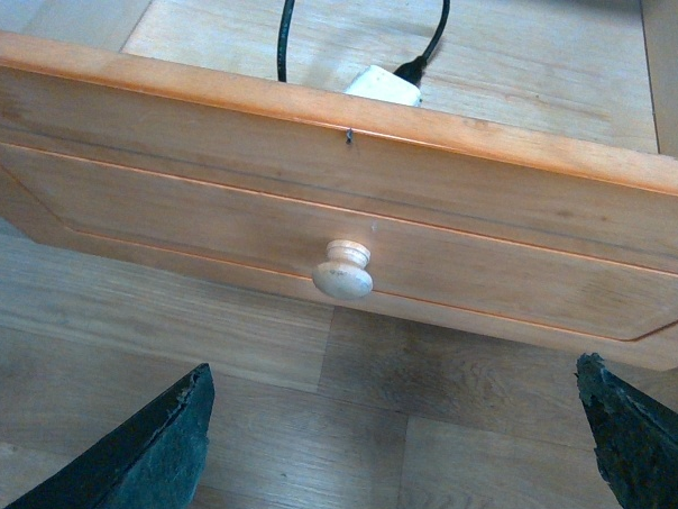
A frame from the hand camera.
On which side, left or right, of the fingers is the round knob at pixel (342,267)? Format: JSON -> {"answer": "left"}
how far is the round knob at pixel (342,267) in front of gripper along the direction its pointing
(in cm) Format: JSON -> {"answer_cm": 7.6}
